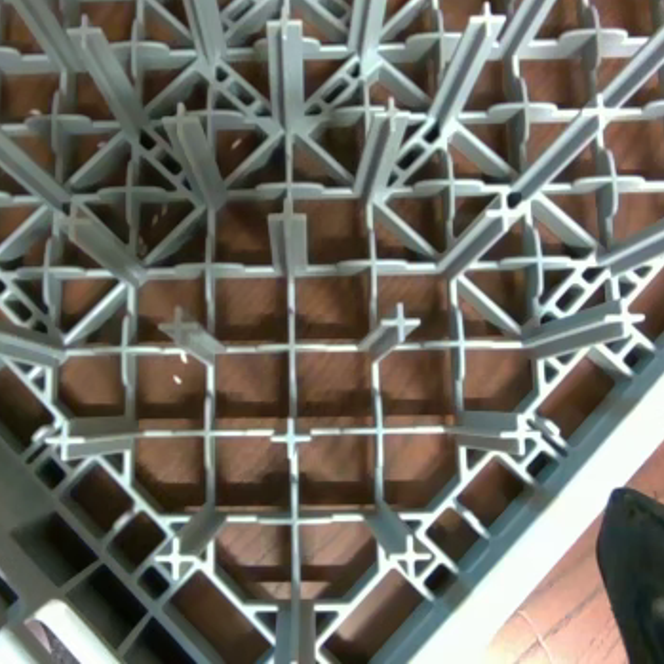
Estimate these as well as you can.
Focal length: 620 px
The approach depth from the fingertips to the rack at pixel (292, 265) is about 17.7 cm.
